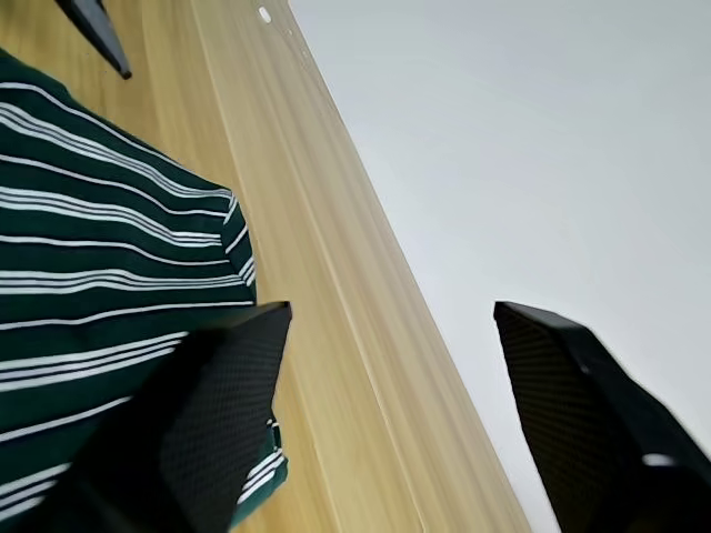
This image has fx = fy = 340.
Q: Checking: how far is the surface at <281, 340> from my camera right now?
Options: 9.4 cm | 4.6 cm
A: 9.4 cm
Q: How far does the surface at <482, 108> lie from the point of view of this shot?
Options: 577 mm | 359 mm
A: 577 mm
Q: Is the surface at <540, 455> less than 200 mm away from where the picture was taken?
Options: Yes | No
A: Yes
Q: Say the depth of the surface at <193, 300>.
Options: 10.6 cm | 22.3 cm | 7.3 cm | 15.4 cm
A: 22.3 cm
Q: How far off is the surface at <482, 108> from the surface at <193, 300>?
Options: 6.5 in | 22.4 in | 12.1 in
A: 22.4 in
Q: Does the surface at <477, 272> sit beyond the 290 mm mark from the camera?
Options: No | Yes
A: Yes
